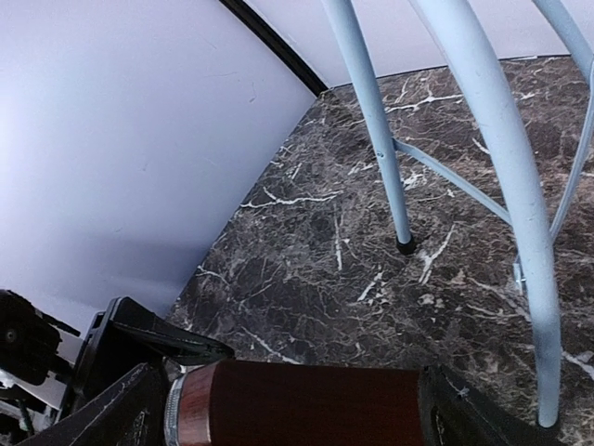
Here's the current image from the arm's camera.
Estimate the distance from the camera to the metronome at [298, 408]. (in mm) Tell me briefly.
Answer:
Looks like 117 mm.
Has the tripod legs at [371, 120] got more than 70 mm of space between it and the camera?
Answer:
Yes.
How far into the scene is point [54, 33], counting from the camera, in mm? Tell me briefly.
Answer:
449 mm from the camera.
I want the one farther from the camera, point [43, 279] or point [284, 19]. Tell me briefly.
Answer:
It would be point [284, 19].
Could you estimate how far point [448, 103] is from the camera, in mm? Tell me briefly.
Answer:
It's about 396 mm away.
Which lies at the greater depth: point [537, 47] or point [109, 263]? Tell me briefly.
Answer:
Point [109, 263], it's more distant.
